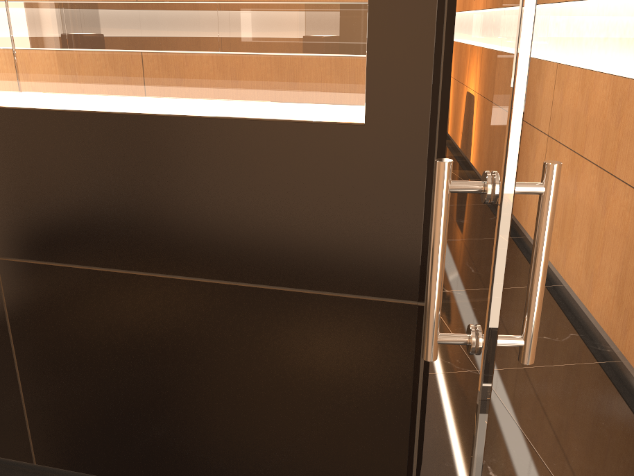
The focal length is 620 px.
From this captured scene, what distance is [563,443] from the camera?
8.68 feet

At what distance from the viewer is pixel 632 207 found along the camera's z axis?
3.10 m

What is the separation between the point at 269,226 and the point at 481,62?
3.35 feet

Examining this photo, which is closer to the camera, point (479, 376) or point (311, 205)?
point (479, 376)

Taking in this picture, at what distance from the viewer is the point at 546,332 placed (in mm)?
3603

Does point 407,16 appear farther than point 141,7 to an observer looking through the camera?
No

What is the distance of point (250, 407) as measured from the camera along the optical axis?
6.86ft

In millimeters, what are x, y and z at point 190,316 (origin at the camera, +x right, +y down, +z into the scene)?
(-417, 260, 2033)

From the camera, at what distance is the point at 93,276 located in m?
2.08

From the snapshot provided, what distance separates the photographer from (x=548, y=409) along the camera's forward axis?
2.87 meters

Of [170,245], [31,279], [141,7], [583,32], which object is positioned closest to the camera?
[141,7]

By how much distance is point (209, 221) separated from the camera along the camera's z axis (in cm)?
190

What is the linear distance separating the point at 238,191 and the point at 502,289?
113 centimetres

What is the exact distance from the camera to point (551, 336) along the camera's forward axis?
3546 mm

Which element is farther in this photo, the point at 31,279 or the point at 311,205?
the point at 31,279

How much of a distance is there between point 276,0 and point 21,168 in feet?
3.31

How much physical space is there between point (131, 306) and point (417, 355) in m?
0.98

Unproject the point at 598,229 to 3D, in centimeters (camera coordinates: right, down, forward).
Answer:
(163, -5, 352)

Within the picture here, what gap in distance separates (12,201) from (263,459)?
47.9 inches

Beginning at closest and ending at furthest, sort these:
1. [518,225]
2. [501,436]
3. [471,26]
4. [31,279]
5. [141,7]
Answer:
[471,26], [141,7], [31,279], [501,436], [518,225]

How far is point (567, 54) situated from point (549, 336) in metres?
1.94

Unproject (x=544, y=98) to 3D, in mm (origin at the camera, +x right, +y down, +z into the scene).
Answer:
(1723, -1060, 4645)

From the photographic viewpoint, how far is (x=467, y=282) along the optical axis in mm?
1010
